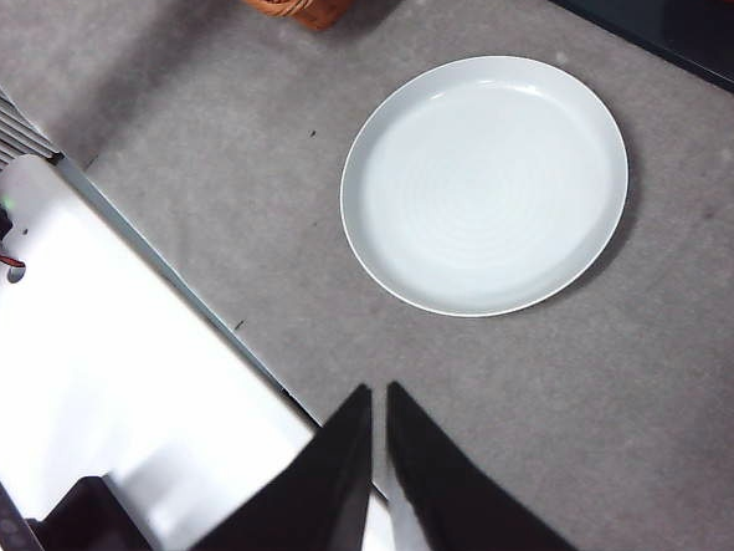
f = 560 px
Tell me the distance from the viewpoint to the tray at (615, 8). (Unit: millimeters) A rough figure will do.
Estimated at 380 millimeters.
Camera-to-plate at (391, 133) range in millimeters? A rough figure will do.
407 millimeters, roughly.
depth of the surface at (557, 29)
(Unit: millimeters) A rough figure will do.
Looks like 396 millimeters.
is the surface at (425, 20) closer than 260 millimeters to the camera
True or false?
false
